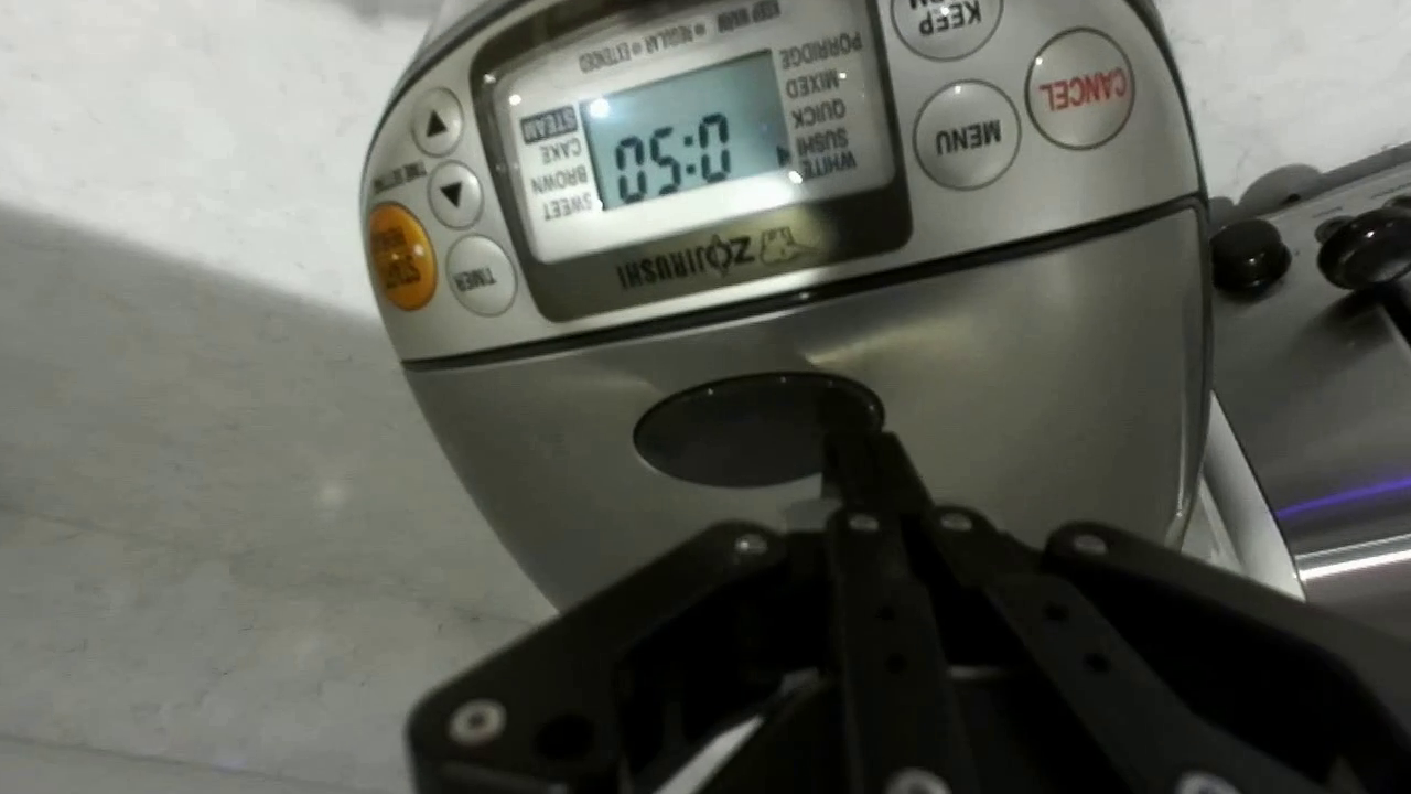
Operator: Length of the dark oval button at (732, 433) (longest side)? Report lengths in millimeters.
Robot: 58 mm
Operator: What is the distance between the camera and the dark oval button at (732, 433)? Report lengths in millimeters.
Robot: 189 mm
